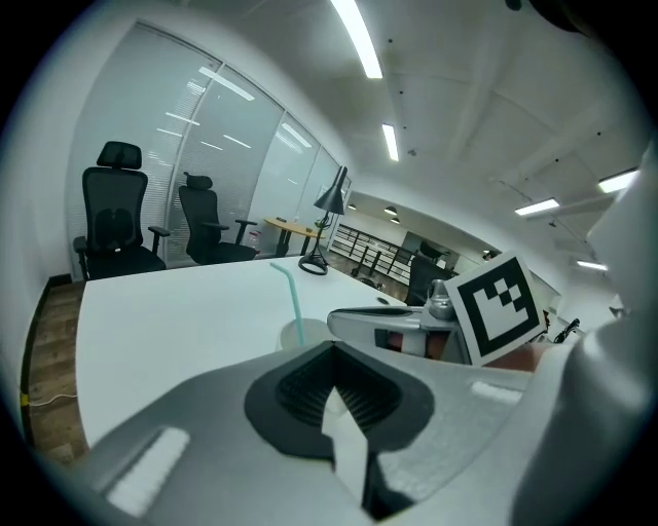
Estimate the camera's range to the spot at (413, 346). Answer: 11 centimetres
Which of the spot at (341, 130) and the spot at (438, 197) is at the greater distance from the camera? Answer: the spot at (438, 197)
Tell me whether the spot at (302, 204) is closer to the camera than the spot at (441, 318). Return a boolean. Answer: false
